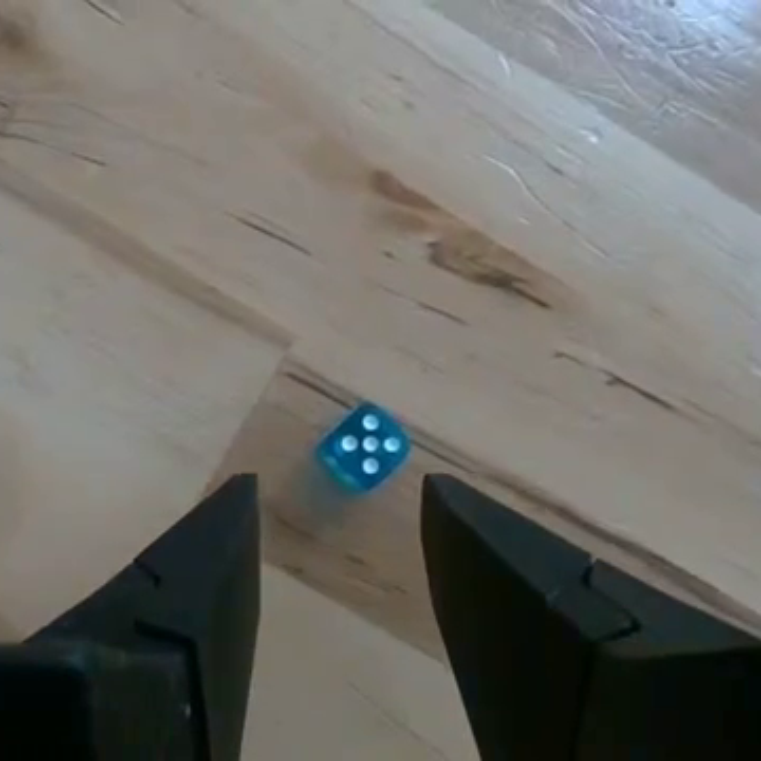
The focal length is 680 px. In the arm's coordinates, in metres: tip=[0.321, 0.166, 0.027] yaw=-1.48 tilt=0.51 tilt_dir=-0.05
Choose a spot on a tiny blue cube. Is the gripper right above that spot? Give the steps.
Tiny blue cube: at (366, 444)
Spot straight below the gripper: (326, 488)
Offset right in the image ≈ 0.007 m
Offset up in the image ≈ 0.008 m
Image right, in the arm's axes = (cos(yaw), sin(yaw)) = (cos(-1.48), sin(-1.48)) = (0.091, -0.996)
Image up, in the arm's axes = (-sin(yaw), cos(yaw)) = (0.996, 0.091)
Move = offset right × image right + offset up × image up = 0.007 × (0.091, -0.996) + 0.008 × (0.996, 0.091) = (0.009, -0.006) m
Target = tip + move = (0.321, 0.166) + (0.009, -0.006) = (0.330, 0.160) m
Distance to move = √(0.009² + (-0.006)²) = 0.011 m
Lined up (within 0.02 m)? 0.011 < 0.02, so yes
